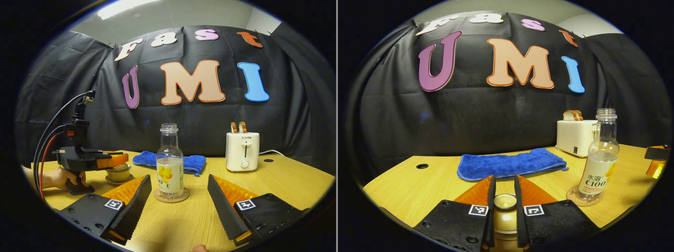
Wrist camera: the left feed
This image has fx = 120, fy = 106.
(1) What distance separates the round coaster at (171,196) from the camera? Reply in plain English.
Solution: The camera is separated from the round coaster at (171,196) by 24.3 cm.
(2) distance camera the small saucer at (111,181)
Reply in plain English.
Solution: The small saucer at (111,181) appears at a camera distance of 29.8 cm.
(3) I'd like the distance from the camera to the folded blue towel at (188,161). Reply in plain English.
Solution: The range from the camera to the folded blue towel at (188,161) is 48.0 cm.
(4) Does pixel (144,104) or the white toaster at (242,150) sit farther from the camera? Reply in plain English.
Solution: Depth comparison of pixel (144,104) and the white toaster at (242,150): the farther is pixel (144,104).
